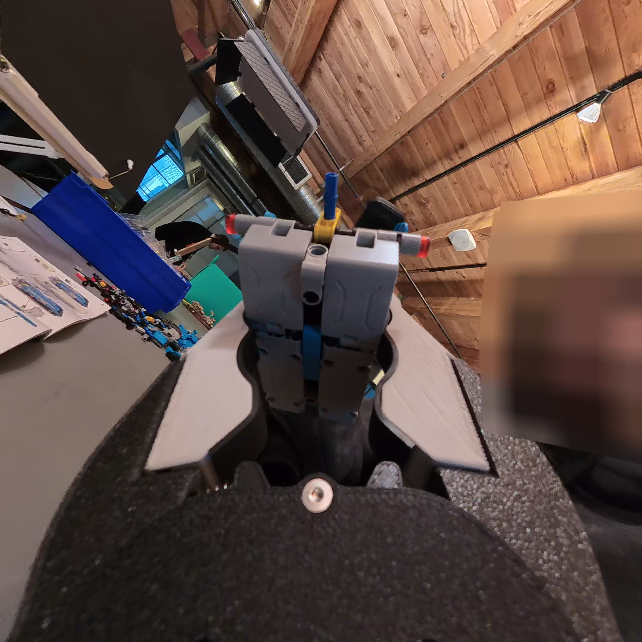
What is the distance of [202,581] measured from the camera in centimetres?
4.1

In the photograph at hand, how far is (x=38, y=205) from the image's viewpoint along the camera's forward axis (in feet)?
1.60

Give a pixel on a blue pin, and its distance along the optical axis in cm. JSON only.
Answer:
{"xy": [328, 208], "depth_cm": 10.3}

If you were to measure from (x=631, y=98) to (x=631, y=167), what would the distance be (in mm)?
442

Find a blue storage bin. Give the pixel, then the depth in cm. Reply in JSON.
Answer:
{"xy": [104, 243], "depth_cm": 52.9}

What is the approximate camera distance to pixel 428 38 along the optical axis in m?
2.17

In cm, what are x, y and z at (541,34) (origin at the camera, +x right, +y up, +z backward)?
(142.3, 185.3, -174.0)

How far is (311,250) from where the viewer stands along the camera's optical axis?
9.5cm

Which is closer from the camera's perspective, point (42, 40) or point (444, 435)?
point (444, 435)

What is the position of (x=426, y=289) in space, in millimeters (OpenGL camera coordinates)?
(1774, 537, -4530)

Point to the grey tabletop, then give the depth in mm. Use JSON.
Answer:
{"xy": [69, 389], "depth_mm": 205}

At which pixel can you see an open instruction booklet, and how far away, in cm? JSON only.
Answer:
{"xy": [34, 299], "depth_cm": 23.7}

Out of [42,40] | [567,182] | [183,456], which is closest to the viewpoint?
[183,456]

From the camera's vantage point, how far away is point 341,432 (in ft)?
1.09

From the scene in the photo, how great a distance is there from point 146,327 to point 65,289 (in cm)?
14.1

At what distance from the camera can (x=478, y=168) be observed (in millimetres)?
2622

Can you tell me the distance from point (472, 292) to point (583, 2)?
2.77m

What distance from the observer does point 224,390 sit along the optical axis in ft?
0.26

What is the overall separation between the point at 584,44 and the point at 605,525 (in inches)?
107.02

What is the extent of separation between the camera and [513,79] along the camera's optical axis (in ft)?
6.53

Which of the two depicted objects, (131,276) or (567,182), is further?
(567,182)
